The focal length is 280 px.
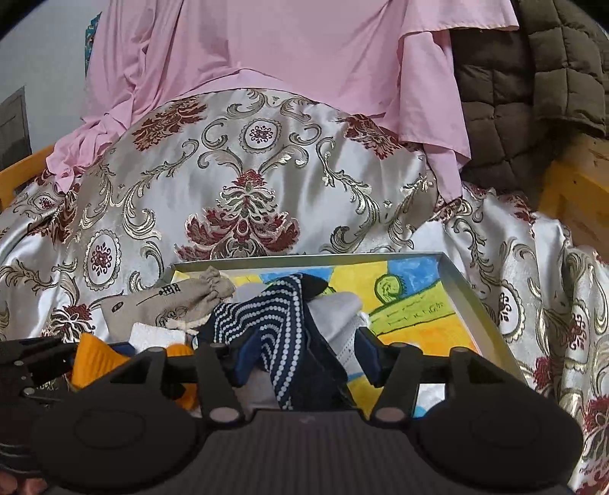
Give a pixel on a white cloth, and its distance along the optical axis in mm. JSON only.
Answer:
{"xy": [339, 312], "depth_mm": 188}

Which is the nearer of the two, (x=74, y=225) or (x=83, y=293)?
(x=83, y=293)

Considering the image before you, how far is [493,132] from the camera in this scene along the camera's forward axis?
0.376 meters

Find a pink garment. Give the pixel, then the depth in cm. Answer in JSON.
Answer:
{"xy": [305, 50], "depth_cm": 59.0}

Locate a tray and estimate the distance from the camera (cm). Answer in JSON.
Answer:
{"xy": [468, 297], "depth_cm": 27.3}

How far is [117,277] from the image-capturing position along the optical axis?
0.309 m

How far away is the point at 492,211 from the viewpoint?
1.172 ft

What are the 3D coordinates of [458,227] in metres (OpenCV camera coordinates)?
(0.243, -0.060, 0.409)

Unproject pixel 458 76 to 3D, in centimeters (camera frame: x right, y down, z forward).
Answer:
(29.9, -37.4, 40.9)

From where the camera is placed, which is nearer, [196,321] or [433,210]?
[196,321]

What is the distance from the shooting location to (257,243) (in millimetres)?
358

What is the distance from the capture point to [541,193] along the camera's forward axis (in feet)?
1.220

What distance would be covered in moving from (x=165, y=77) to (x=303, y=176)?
647 millimetres

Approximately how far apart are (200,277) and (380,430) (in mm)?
265

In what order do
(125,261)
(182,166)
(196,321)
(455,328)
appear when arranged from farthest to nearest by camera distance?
(182,166) > (125,261) > (455,328) > (196,321)

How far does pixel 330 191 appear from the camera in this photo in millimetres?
355

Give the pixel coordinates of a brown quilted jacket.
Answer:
[533,88]

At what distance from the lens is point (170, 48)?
1.873ft

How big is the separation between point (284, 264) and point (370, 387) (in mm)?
191

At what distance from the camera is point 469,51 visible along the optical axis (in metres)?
0.357

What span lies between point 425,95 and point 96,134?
75.1cm
